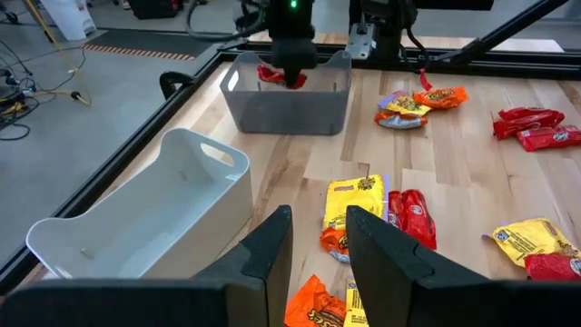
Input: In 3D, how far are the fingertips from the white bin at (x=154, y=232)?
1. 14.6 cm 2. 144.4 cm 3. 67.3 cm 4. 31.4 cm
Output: 4
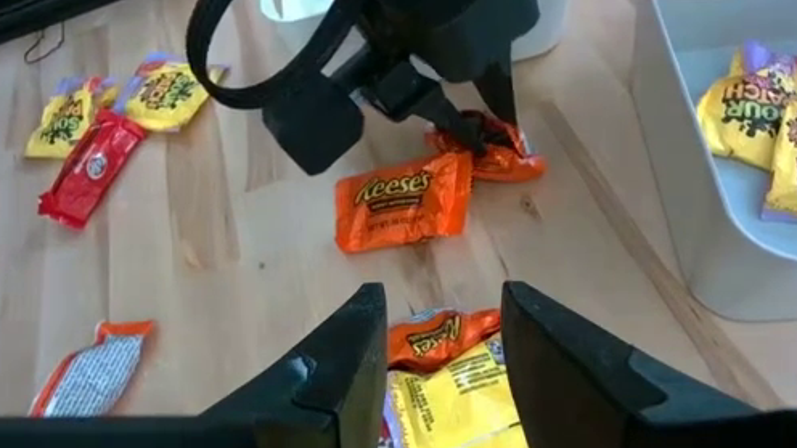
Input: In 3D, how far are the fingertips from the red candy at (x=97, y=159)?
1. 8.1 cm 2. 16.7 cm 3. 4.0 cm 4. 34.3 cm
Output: 4
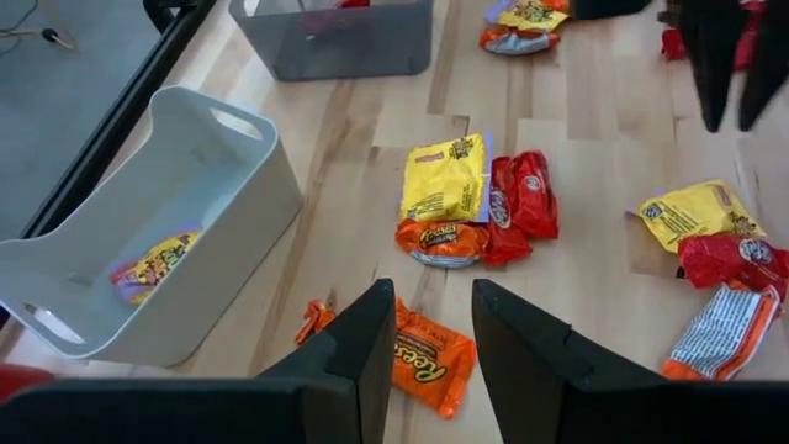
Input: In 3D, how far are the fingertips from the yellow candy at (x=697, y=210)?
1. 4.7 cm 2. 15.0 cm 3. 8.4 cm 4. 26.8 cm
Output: 4
